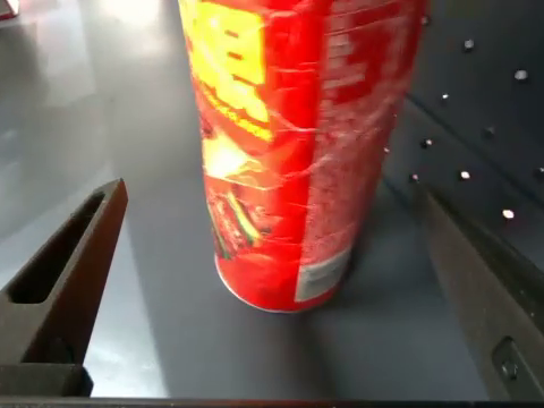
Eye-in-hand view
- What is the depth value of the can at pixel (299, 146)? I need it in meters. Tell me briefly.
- The depth of the can at pixel (299, 146) is 0.100 meters.
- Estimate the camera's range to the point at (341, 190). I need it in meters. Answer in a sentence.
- From where the picture was taken, the point at (341, 190) is about 0.118 meters away.
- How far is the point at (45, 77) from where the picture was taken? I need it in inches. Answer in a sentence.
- The point at (45, 77) appears at a camera distance of 11.8 inches.
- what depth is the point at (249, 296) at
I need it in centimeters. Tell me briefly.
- The point at (249, 296) sits 16.3 centimeters from the camera.
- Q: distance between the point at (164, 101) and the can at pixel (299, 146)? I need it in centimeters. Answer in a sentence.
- Taking depth into account, the point at (164, 101) and the can at pixel (299, 146) are 20.6 centimeters apart.
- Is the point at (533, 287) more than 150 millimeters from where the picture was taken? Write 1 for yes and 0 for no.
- 0
